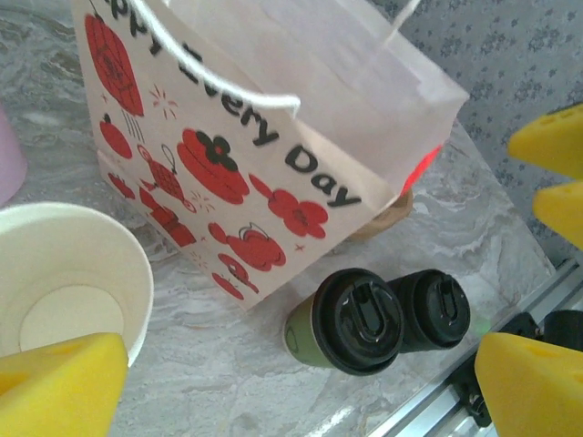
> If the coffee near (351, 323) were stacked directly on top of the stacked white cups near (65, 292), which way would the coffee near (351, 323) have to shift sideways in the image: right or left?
left
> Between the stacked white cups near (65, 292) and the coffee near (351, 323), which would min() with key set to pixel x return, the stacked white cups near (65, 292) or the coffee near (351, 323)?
the stacked white cups
